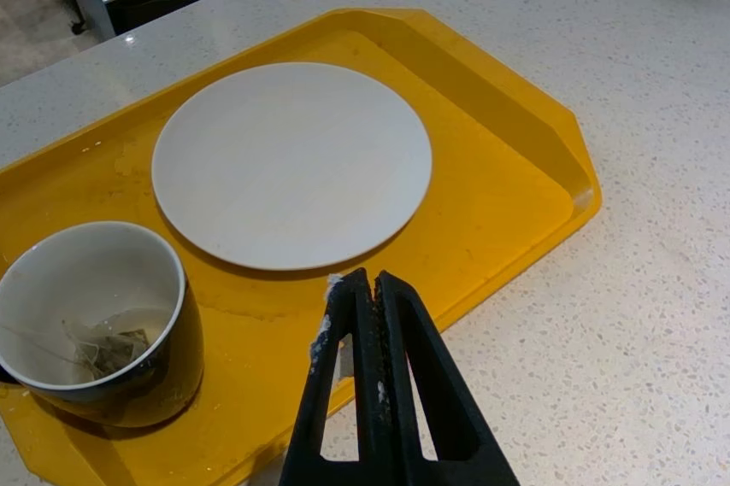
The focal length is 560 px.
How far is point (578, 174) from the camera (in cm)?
40.2
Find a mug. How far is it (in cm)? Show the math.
Position in the image: (101, 272)
Edges: (3, 275), (202, 360)
Size in pixels = √((202 − 3)² + (360 − 275)²) = 216 px
Actual size ≈ 10.4 cm
Depth = focal length × actual size ÷ size in pixels = 560 × 10.4 ÷ 216 = 27.0 cm
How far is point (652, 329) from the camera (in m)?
0.355
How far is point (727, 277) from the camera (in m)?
0.374
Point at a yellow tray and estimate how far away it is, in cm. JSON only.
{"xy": [515, 193], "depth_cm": 41.1}
